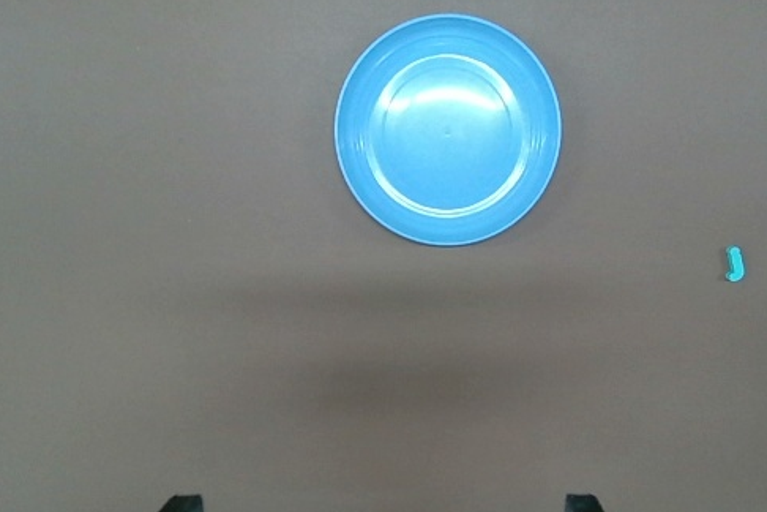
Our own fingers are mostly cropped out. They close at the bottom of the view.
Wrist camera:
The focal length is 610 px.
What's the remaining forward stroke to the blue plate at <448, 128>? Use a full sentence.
Along the gripper's pointing direction, the blue plate at <448, 128> lies ahead of the fingertips by 402 mm.
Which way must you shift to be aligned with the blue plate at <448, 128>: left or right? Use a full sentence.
The lateral correction needed for the blue plate at <448, 128> is to the right.
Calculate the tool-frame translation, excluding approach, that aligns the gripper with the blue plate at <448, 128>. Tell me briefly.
It's 31 mm to the right and 161 mm up.
